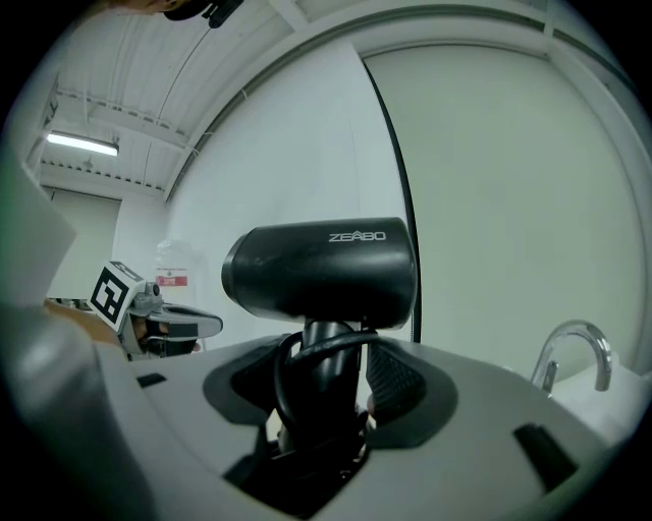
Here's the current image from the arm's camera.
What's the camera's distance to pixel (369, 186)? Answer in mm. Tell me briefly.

335 mm or so.

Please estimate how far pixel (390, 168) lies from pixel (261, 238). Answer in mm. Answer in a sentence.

It's about 346 mm.

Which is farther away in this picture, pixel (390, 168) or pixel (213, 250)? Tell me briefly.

pixel (213, 250)

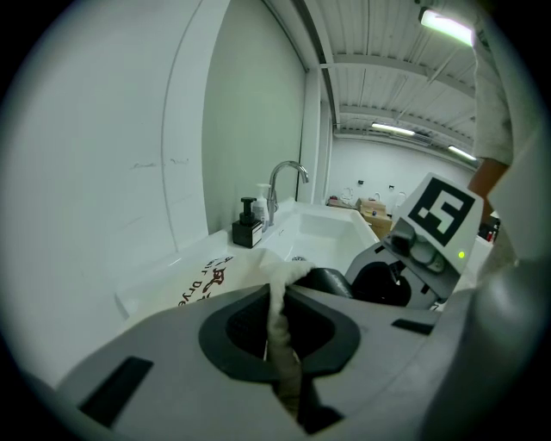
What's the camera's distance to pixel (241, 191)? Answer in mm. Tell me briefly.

648 mm or so.

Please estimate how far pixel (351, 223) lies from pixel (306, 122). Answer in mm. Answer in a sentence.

It's about 1539 mm.

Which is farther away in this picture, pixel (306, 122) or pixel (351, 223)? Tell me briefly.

pixel (306, 122)

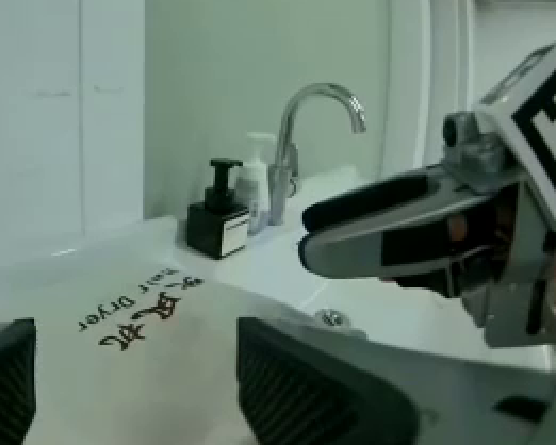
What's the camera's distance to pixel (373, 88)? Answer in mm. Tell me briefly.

1513 mm or so.

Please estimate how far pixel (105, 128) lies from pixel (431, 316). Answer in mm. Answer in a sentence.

It's about 684 mm.

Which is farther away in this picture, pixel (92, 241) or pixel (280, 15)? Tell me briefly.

pixel (280, 15)

